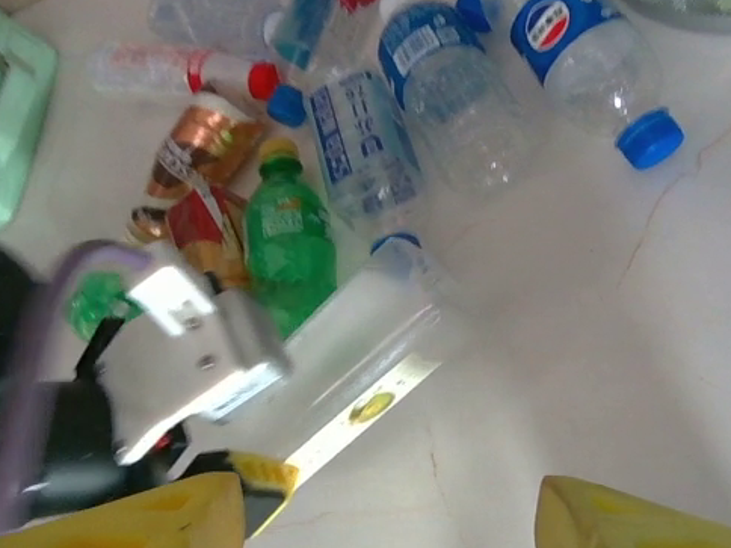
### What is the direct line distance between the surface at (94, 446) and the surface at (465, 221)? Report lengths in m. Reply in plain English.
Between the surface at (94, 446) and the surface at (465, 221), the distance is 0.250 m.

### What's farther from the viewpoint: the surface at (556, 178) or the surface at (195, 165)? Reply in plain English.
Of the two, the surface at (556, 178) and the surface at (195, 165), the farther is the surface at (195, 165).

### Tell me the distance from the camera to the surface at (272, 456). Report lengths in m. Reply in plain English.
From the lens, the surface at (272, 456) is about 0.307 m away.

